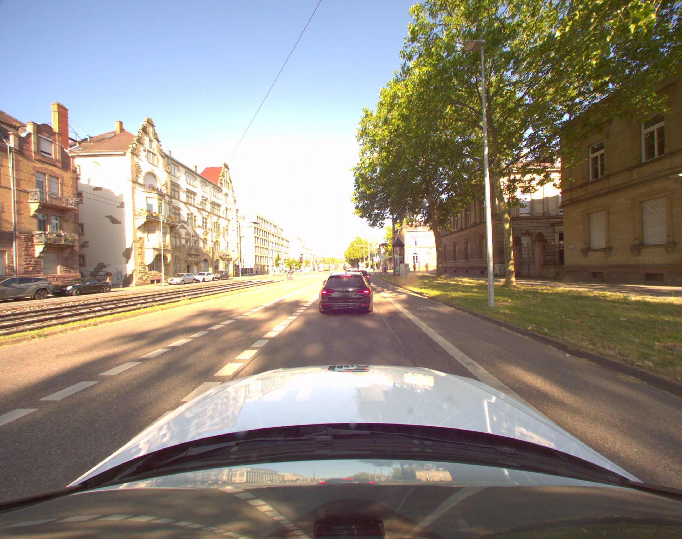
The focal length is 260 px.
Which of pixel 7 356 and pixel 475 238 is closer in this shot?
pixel 7 356

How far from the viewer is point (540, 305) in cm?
765

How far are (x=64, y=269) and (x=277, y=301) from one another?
2538 centimetres

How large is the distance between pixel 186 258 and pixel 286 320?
1617 inches

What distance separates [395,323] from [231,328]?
4.42m

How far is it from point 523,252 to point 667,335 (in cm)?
1871

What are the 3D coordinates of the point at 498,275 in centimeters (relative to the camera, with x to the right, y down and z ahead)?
(1391, 69, 2320)

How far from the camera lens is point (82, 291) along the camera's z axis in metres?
20.6

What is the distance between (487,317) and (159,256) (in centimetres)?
4072

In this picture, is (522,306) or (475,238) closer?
(522,306)

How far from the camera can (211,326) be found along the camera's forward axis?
6958 millimetres

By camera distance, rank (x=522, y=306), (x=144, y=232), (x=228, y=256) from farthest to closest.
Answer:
(x=228, y=256) → (x=144, y=232) → (x=522, y=306)

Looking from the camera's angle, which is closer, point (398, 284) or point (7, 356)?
point (7, 356)

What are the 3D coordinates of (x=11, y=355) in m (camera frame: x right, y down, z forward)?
(-6.15, 1.59, 4.69)

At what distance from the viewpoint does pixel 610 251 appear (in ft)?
44.4

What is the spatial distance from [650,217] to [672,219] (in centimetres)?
98

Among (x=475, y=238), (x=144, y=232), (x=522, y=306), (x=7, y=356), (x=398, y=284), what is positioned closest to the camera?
(x=7, y=356)

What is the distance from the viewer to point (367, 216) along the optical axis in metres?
26.0

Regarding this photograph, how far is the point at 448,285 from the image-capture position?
16939 millimetres

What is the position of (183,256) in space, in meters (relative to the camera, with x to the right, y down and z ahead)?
(-25.77, -1.73, 40.61)

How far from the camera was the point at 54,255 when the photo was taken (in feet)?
75.0

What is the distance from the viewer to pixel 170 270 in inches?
1455

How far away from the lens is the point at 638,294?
8.73 metres
